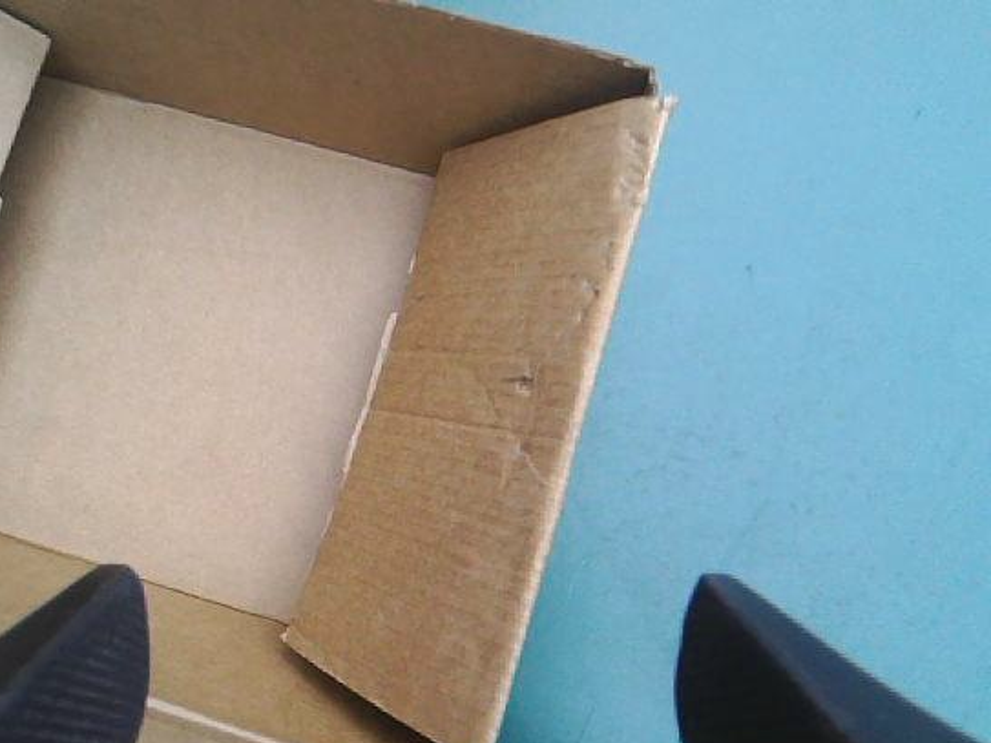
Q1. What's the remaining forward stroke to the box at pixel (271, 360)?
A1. The box at pixel (271, 360): 22.4 centimeters.

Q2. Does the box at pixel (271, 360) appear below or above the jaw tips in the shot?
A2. In the shot, the box at pixel (271, 360) is above the jaw tips.

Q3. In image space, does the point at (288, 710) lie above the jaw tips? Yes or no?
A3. No.

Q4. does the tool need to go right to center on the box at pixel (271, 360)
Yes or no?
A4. No

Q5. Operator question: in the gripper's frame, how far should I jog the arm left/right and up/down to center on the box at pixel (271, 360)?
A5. Shift 5.3 centimeters left and 3.6 centimeters down.

